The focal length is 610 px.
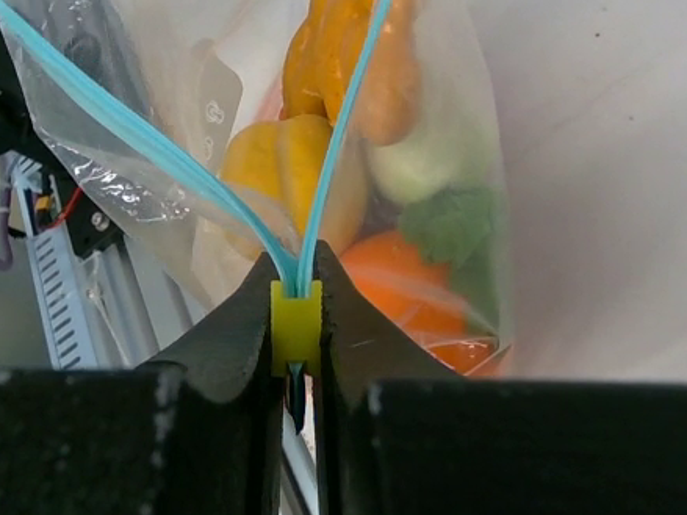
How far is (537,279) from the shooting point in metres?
0.323

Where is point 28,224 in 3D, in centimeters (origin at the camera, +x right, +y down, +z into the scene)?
(-26.1, -2.8, 49.5)

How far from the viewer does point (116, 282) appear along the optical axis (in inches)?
17.17

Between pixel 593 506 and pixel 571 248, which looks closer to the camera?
pixel 593 506

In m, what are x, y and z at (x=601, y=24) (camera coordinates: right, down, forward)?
(0.146, -0.132, 0.344)

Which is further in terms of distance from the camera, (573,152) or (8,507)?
(573,152)

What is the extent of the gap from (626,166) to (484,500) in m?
0.315

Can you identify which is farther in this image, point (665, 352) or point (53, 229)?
point (53, 229)

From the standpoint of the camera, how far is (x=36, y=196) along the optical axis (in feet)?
1.646

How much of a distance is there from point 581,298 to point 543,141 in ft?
0.292

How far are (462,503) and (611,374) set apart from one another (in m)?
0.284

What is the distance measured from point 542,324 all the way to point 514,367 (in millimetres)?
25

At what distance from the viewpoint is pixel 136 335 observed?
0.417 m

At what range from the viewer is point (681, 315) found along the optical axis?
29.2cm

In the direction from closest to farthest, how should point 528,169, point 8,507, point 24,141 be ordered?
point 8,507
point 528,169
point 24,141

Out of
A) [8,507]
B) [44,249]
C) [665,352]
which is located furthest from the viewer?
[44,249]

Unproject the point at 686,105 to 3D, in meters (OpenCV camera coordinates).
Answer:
(0.173, -0.077, 0.315)

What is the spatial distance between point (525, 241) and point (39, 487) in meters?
0.313

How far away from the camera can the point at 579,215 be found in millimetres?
323

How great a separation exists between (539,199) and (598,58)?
0.285 ft

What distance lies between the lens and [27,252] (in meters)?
0.489

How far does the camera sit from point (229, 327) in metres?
0.105

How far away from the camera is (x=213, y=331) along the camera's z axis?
10.3cm
